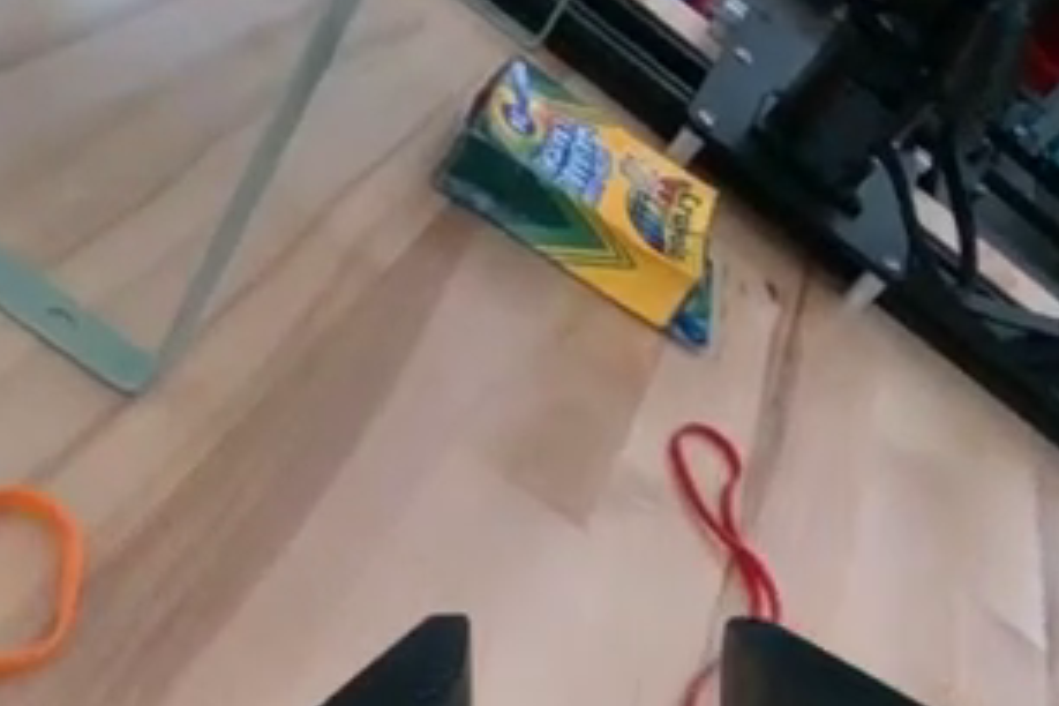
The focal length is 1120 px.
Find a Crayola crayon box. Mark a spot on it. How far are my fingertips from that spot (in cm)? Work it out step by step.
Where the fingertips would meet: pixel (604, 676), depth ≈ 11.0 cm
Crayola crayon box: pixel (548, 171), depth ≈ 39.2 cm
Forward = object depth - fingertip depth = 39.2 - 11.0 = 28.2 cm
Right of the fingertips ≈ 0.7 cm
Down from the fingertips ≈ -12.7 cm
Total distance = √(forward² + right² + down²) = √(28.2² + 0.7² + (-12.7)²) = 30.9 cm
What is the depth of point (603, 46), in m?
0.51
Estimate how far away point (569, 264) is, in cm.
40.1
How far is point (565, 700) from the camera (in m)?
0.28
